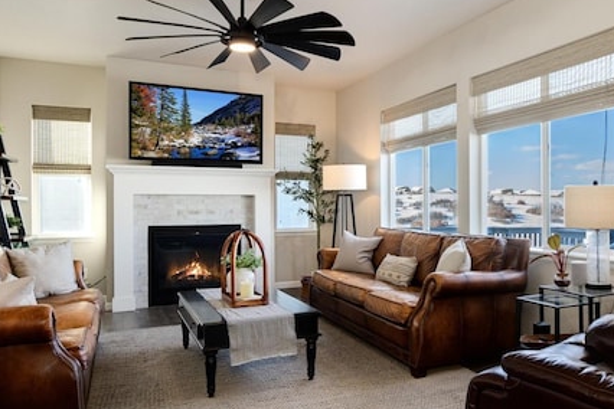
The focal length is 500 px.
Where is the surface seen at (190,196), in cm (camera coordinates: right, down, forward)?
(-139, -9, 638)

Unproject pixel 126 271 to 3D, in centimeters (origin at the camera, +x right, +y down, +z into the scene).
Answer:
(-204, 77, 604)

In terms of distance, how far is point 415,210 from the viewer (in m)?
5.78

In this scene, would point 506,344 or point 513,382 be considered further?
point 506,344

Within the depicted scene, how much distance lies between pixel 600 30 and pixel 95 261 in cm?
599

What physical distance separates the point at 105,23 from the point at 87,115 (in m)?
1.84

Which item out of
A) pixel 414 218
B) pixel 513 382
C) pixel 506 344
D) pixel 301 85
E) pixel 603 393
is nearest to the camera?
pixel 603 393

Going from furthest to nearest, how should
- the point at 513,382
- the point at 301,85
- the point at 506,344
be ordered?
the point at 301,85 → the point at 506,344 → the point at 513,382

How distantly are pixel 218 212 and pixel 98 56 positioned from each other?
222 cm

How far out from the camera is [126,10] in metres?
4.67

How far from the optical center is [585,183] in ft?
11.8

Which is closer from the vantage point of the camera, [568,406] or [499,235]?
[568,406]

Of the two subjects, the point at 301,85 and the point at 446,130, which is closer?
the point at 446,130

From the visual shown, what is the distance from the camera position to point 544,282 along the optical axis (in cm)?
378

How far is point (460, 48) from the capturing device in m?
4.75

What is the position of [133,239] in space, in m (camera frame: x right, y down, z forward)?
(-1.98, 0.41, 6.12)

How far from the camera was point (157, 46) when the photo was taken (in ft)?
18.7

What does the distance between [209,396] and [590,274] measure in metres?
2.58

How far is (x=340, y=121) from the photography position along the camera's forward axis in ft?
24.1

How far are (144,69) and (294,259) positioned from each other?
3085mm

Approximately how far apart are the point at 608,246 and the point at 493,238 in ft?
2.80

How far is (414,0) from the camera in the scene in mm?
4195

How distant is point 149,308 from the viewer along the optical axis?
6017 millimetres
